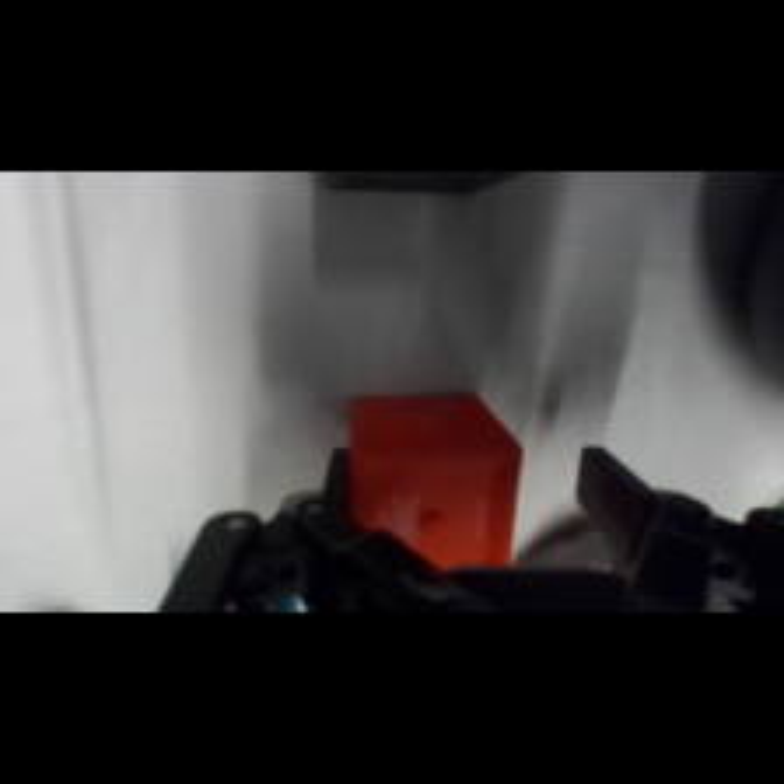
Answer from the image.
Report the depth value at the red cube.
4.9 inches.

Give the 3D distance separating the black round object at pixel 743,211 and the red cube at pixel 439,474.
6.1 inches.

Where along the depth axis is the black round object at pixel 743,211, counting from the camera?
6.3 inches.

